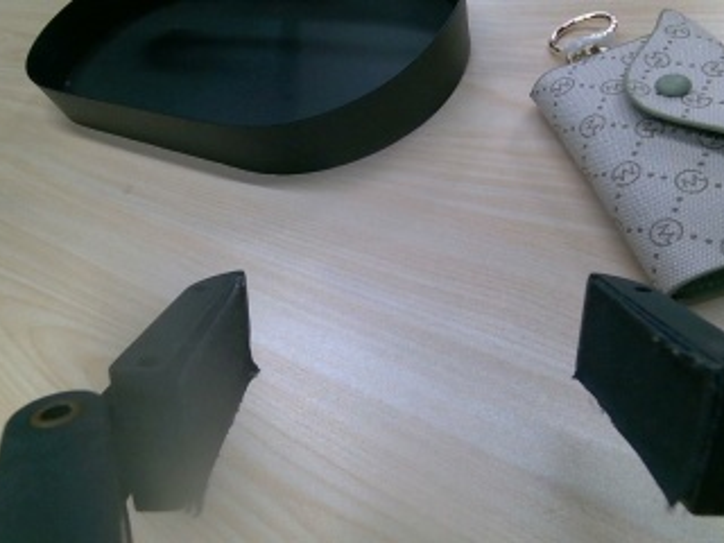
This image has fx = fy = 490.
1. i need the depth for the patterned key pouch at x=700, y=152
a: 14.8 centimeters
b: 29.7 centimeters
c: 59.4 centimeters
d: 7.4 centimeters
a
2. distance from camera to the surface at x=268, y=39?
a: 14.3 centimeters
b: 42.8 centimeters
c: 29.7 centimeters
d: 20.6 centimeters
c
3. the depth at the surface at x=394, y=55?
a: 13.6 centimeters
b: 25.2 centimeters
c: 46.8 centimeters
b
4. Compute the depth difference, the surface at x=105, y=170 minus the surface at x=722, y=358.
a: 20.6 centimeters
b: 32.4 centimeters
a
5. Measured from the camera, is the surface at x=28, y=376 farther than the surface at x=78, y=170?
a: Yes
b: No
b
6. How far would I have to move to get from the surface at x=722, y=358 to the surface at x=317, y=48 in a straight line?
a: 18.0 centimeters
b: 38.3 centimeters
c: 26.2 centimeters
c
